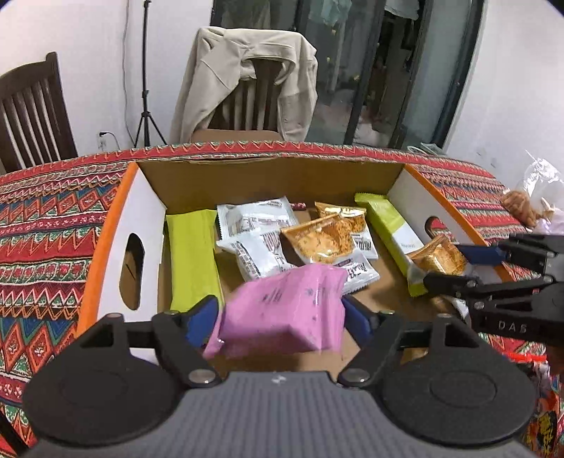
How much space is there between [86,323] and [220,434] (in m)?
0.107

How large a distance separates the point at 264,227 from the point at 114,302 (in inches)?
6.22

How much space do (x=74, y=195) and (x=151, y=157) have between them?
0.139 metres

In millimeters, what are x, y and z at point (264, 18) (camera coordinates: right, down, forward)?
(-125, -1705, 1545)

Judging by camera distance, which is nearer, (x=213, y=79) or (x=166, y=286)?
(x=166, y=286)

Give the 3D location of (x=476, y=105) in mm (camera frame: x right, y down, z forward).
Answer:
(1903, -1258, 1785)

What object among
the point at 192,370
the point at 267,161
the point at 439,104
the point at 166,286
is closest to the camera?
the point at 192,370

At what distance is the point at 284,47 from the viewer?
83.8cm

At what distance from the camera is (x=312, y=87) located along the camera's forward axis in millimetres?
968

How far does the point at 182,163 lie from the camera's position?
24.2cm

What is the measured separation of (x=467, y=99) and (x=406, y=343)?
9.331 ft

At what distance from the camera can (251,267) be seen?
203mm

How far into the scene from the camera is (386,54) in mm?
2738

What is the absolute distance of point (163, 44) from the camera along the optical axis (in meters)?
1.087

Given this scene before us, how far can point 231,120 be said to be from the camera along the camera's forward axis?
1.030 metres

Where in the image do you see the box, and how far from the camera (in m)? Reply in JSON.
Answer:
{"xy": [116, 225], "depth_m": 0.164}

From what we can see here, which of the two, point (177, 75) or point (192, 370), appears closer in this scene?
point (192, 370)

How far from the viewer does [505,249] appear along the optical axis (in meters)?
0.169

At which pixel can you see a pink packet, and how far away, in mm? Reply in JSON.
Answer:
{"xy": [282, 310], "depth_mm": 125}
